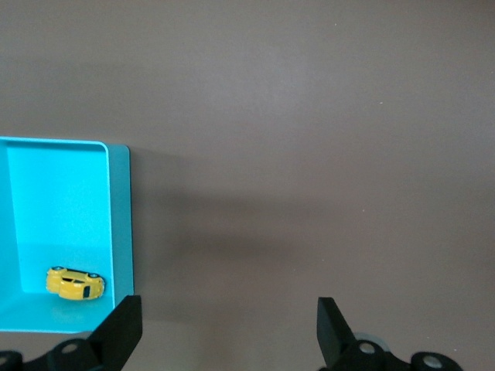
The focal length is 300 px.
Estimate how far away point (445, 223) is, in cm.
56.2
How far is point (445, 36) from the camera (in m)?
0.499
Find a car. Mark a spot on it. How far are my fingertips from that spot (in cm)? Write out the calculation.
Where the fingertips would meet: pixel (231, 302), depth: about 16.4 cm
Car: pixel (73, 285), depth: about 54.5 cm
Ahead = object depth - fingertip depth = 54.5 - 16.4 = 38.1 cm
Right of the fingertips: about -31.4 cm
Down from the fingertips: about 11.5 cm
Total distance = sqrt(ahead^2 + right^2 + down^2) = sqrt(38.1^2 + (-31.4)^2 + 11.5^2) = 50.7 cm
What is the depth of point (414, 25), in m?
0.496
